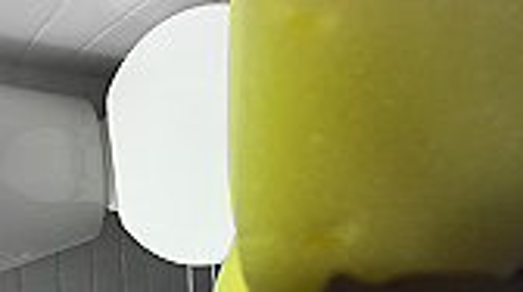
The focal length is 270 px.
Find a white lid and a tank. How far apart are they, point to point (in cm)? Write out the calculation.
White lid: pixel (166, 156), depth ≈ 31.2 cm
Tank: pixel (48, 172), depth ≈ 55.4 cm
Difference across the image ≈ 32.4 cm
Depth difference = 55.4 − 31.2 = 24.2 cm
Straight-line distance = √(difference across the image² + depth difference²) = √(32.4² + 24.2²) = 40.4 cm
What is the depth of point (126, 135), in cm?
35.0
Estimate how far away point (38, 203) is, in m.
0.54
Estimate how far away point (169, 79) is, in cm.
29.9
